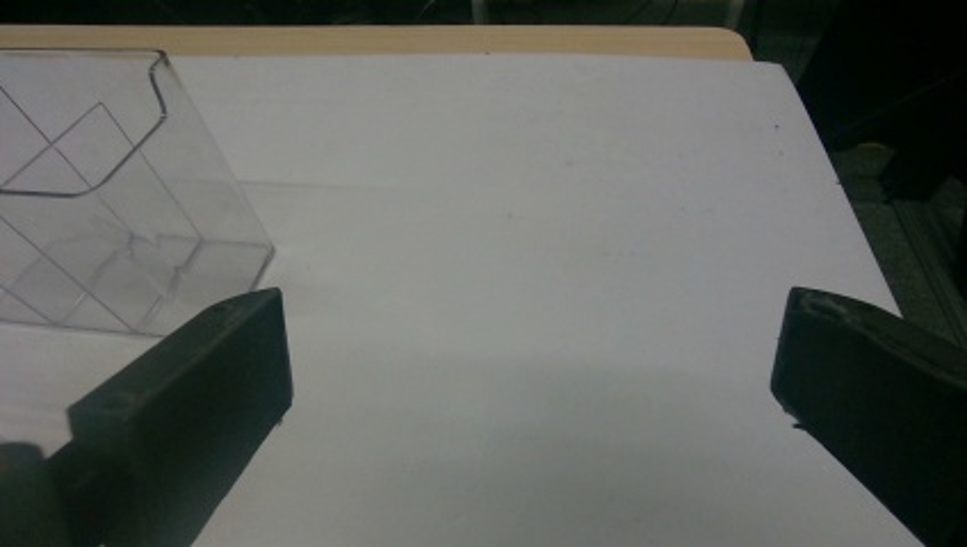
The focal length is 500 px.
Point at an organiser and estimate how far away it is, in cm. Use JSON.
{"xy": [103, 194], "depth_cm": 16.3}
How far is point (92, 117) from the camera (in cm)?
21.3
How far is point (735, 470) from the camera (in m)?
0.170
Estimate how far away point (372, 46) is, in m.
0.430
